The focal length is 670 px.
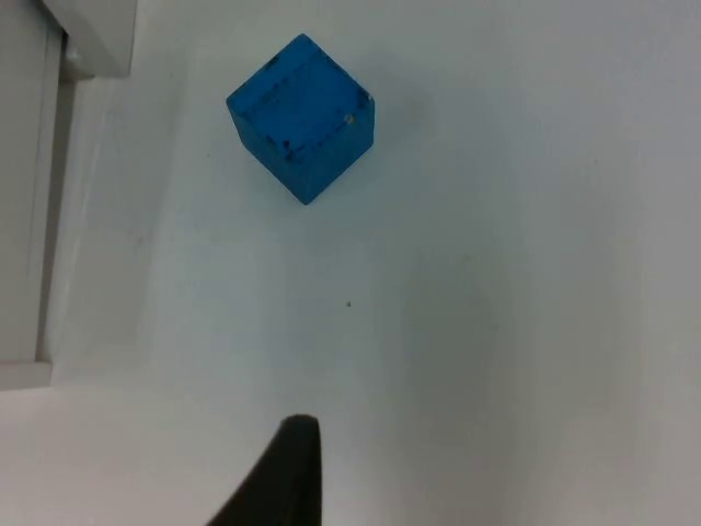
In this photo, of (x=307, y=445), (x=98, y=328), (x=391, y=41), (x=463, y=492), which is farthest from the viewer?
(x=391, y=41)

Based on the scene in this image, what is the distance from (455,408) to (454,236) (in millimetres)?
86

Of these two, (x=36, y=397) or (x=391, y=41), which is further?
(x=391, y=41)

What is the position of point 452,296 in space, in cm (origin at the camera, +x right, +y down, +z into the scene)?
(5.2, 0.7, 33.3)

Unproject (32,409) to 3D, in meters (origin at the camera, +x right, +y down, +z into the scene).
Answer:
(-0.153, 0.062, 0.326)

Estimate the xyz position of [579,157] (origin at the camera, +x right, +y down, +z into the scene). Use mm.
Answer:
(119, -65, 348)

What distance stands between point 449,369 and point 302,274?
8.7 cm

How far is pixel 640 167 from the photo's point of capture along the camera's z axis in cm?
34.5

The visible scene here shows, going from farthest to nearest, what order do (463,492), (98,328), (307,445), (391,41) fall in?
(391,41)
(98,328)
(463,492)
(307,445)

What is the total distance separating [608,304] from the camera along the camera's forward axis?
1.080 ft

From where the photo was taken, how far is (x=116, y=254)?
1.128ft

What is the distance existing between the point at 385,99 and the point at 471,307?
0.122 metres

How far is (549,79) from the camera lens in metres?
0.359

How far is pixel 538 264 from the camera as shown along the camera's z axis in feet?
1.100

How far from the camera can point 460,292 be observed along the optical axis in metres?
0.333

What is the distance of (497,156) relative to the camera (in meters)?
0.350

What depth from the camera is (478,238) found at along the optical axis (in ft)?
1.114

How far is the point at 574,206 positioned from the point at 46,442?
28.4 cm

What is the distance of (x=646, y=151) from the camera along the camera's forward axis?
347 millimetres

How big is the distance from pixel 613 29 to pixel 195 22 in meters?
0.229

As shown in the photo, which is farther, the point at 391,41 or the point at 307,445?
the point at 391,41

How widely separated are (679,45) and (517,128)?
0.100 meters

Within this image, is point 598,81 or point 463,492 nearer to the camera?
point 463,492
